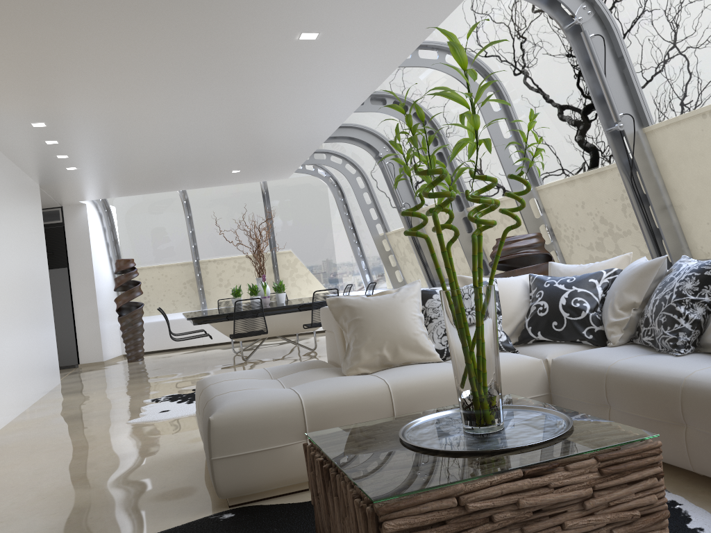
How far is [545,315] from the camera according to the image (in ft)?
12.2

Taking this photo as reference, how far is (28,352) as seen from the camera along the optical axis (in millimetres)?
7213

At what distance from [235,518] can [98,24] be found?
3.28 meters

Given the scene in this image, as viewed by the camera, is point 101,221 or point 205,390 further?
point 101,221

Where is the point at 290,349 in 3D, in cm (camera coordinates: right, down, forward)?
(-104, 133, 984)

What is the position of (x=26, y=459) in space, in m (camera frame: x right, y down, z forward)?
(-2.36, 1.39, 4.42)

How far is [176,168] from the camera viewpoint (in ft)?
29.3

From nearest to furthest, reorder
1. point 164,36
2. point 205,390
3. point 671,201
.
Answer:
point 205,390
point 164,36
point 671,201

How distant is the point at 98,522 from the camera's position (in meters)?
2.96

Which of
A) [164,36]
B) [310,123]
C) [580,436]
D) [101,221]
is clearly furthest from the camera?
[101,221]

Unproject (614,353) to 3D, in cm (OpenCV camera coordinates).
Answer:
(132, 44, 314)

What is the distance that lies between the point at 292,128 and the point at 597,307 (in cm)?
478

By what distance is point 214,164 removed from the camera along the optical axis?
9016 mm

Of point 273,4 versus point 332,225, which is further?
point 332,225

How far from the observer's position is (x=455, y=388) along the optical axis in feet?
10.6

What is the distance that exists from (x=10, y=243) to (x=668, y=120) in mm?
6698

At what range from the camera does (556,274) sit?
4200mm

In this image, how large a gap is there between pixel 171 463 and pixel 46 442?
1723 mm

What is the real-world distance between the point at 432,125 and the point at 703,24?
393cm

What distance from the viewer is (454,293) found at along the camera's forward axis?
2.18 meters

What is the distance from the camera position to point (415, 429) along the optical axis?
2347 millimetres

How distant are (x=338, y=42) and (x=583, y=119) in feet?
7.50

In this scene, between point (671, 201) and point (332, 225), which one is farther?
point (332, 225)
